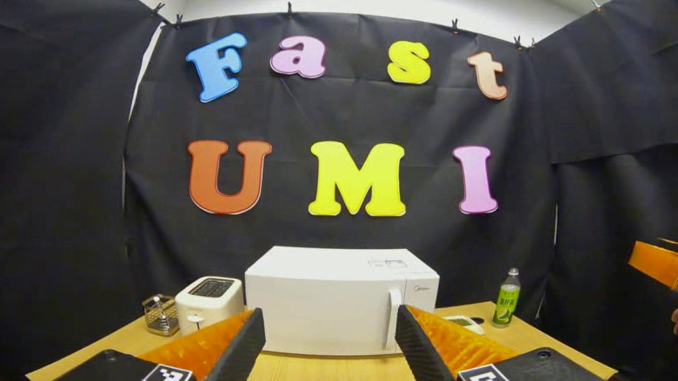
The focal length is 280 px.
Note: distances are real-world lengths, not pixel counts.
A straight line from the spot at (x=560, y=243) to the spot at (x=182, y=261) would be 153 centimetres long.
The spot at (x=315, y=35) and the spot at (x=318, y=19) sit about 11 centimetres from each other.
The range from the camera to the spot at (x=318, y=19) is 102 centimetres.
